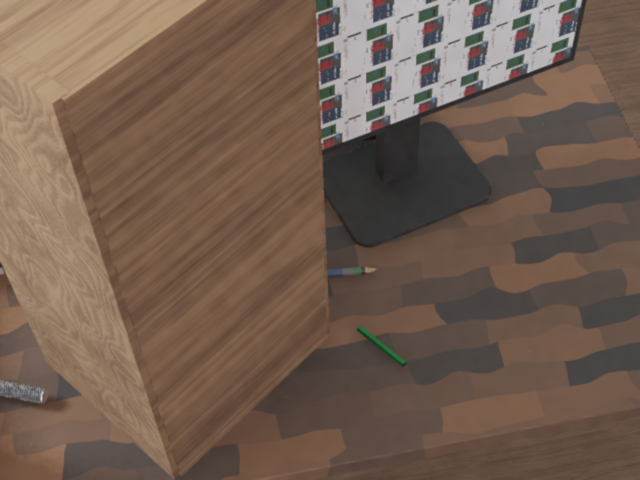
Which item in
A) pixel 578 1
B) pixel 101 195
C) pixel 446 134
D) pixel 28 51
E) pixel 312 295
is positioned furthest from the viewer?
pixel 446 134

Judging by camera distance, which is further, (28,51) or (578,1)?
(578,1)

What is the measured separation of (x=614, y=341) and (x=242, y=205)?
1.942 feet

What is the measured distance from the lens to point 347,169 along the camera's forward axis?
157.8 centimetres

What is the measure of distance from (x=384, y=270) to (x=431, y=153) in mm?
217

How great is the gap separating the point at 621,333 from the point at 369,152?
1.471ft

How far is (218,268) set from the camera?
1.098 metres

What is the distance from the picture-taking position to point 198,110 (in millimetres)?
923

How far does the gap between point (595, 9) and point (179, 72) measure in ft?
7.492

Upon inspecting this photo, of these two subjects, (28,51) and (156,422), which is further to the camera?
(156,422)

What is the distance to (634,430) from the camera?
2176 millimetres

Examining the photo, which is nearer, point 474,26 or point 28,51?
point 28,51

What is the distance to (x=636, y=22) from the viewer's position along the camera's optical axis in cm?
289.6

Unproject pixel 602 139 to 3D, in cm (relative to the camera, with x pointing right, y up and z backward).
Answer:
(42.2, 15.0, -161.1)

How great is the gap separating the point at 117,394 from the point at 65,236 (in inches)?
12.25

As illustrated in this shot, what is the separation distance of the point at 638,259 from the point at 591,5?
163.6 cm

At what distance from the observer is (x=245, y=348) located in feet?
4.093

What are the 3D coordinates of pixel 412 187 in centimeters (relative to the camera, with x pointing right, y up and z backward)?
(13.3, 7.6, -155.3)

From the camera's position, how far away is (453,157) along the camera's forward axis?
158.5cm

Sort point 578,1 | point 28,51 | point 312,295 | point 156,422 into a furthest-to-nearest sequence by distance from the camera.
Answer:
point 578,1 > point 312,295 > point 156,422 > point 28,51

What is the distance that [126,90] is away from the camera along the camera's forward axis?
83.6 centimetres

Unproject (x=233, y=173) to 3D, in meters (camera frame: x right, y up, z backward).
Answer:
(-0.082, 0.063, -1.021)

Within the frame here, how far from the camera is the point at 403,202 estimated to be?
1.537 meters
